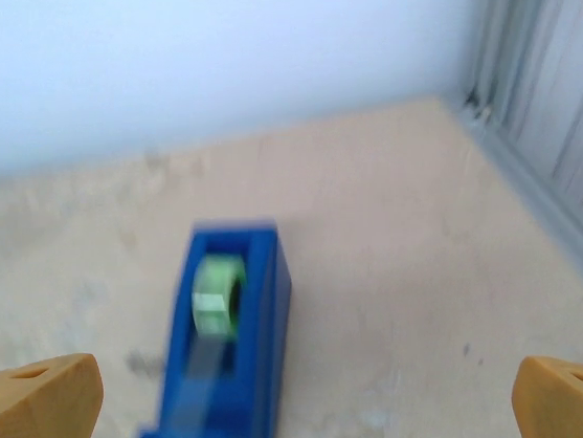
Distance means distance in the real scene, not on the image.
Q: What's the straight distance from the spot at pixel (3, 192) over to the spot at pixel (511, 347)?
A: about 514 mm
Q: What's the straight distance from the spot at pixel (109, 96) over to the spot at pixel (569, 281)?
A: about 497 mm
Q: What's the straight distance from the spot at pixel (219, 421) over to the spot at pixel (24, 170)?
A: about 473 mm
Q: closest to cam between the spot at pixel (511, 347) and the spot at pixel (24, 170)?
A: the spot at pixel (511, 347)
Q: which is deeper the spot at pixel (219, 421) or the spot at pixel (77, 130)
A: the spot at pixel (77, 130)
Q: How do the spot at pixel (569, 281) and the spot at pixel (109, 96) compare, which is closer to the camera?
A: the spot at pixel (569, 281)
